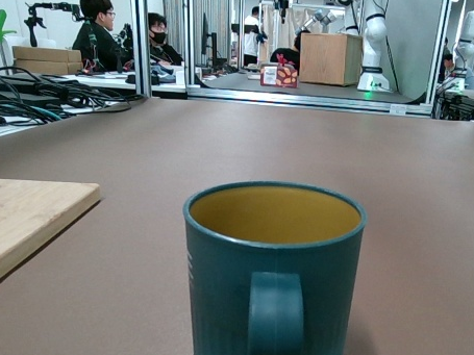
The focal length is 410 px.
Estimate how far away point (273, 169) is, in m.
0.61
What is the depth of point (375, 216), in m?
0.46
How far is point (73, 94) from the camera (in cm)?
107.0
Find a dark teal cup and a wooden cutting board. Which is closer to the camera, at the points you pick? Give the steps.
Dark teal cup: pixel (274, 246), depth ≈ 14.6 cm
Wooden cutting board: pixel (10, 216), depth ≈ 33.8 cm
Depths: 14.6 < 33.8
Closer: dark teal cup
